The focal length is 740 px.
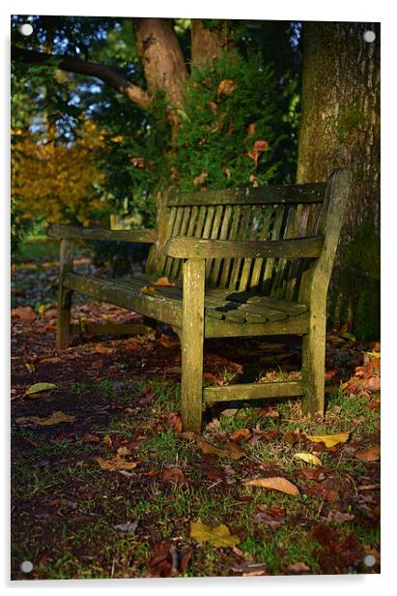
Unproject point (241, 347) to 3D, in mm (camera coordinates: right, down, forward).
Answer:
(293, 343, 5098)

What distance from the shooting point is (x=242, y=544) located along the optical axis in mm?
2525

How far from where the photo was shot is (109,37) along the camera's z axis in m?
14.8

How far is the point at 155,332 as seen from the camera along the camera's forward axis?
546 cm

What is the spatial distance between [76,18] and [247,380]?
3.69 m

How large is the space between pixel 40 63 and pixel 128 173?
6.64 ft

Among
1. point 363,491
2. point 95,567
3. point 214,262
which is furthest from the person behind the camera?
point 214,262

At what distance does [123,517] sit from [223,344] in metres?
2.54

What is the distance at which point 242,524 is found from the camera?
266 cm

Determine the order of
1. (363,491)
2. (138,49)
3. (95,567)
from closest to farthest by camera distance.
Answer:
(95,567) < (363,491) < (138,49)

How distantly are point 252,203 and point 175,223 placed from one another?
102 centimetres

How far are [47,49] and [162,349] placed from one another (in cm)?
262

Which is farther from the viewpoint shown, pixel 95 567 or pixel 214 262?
pixel 214 262

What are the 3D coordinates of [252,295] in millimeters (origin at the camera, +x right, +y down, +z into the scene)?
(293, -13, 4012)

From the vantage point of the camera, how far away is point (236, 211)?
4.38 meters

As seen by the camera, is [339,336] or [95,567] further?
[339,336]

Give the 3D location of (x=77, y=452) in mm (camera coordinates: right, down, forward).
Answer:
(-540, 689, 3309)

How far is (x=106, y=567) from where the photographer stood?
2.43m

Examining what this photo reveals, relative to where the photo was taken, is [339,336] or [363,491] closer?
[363,491]

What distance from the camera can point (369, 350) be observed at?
190 inches

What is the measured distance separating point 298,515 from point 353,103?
317 centimetres

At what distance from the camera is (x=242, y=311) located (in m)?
3.54

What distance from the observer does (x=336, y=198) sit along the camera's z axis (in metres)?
3.50
